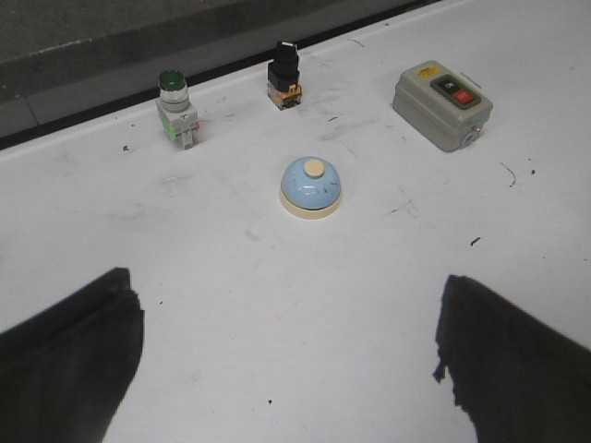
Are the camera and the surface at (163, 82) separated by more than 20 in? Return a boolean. False
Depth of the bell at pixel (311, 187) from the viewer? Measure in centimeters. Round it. 42 cm
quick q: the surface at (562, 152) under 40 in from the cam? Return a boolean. True
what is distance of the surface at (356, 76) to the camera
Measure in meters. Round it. 0.59 m
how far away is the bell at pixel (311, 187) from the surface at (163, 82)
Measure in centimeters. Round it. 17 cm
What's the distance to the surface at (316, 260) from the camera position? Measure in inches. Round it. 16 in
